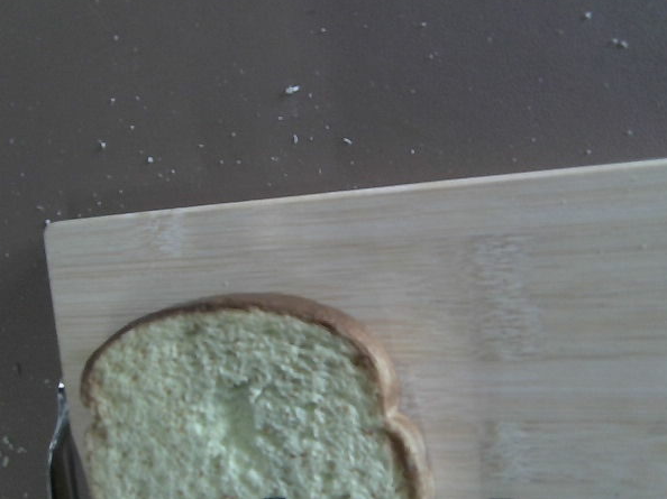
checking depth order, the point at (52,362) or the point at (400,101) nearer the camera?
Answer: the point at (400,101)
